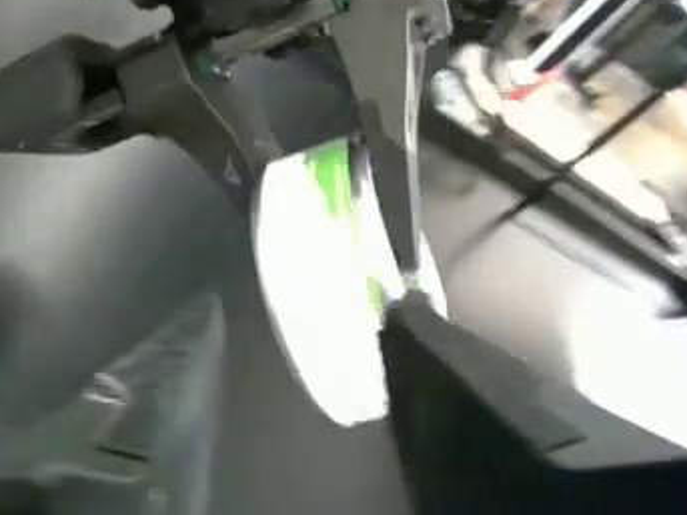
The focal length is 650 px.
the depth at the surface at (109, 23) in centimetres? Leave out the unit.
Answer:
38.8
Guess how far the surface at (217, 509) is from the lens. (in centimetres) Leave out the unit.
Answer:
24.4
Which is closest to the camera between the surface at (519, 355) and the surface at (155, 55)?
Answer:
surface at (155, 55)
